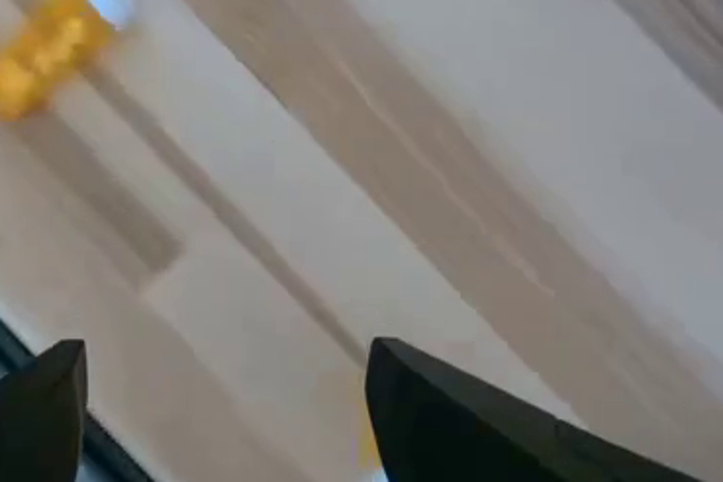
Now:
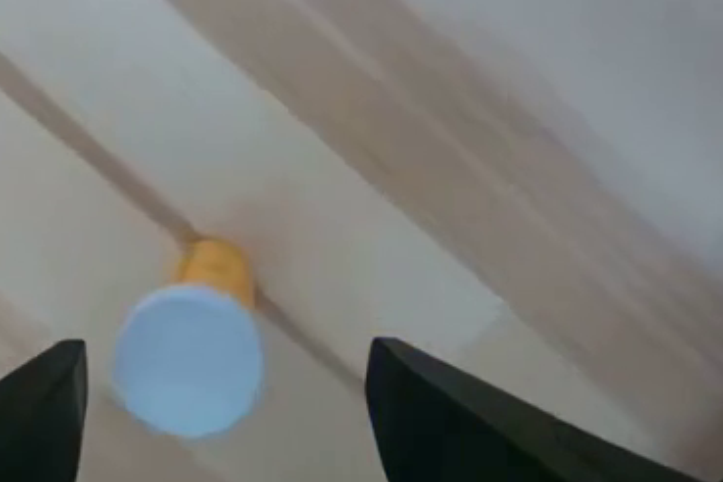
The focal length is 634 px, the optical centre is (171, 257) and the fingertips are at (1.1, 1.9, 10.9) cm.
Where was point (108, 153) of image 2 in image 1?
[329, 311]
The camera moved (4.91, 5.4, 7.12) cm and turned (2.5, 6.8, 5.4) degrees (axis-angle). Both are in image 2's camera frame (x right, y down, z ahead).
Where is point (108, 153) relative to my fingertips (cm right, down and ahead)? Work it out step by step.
Same point in image 1: (329, 311)
Lens distortion: small
With the camera's turn undone = (329, 311) rotated by (-2.5, -6.8, -5.4) degrees = (257, 326)
Shift in y = 326 − 153 = 173 px
Pixels from centre = 326 − 257 = 69 px
Depth = (focal length × move down − pixels from centre × move ahead) / shift = (634 × 5.4 − 69 × 7.12) / 173 = (3423.6 − 491.28) / 173 = 2932.32 / 173 = 16.9 cm
Right of the camera = (x − centre x) × depth / focal length = (108 − 171) × 16.9 / 634 = -1.7 cm
Down from the camera = (y − centre y) × depth / focal length = (153 − 257) × 16.9 / 634 = -2.8 cm
Offset = (right, down, depth) − fingertips = (-1.7, -2.8, 16.9) − (1.1, 1.9, 10.9) = (-2.8, -4.7, 6.0) cm
Between the fingers? no
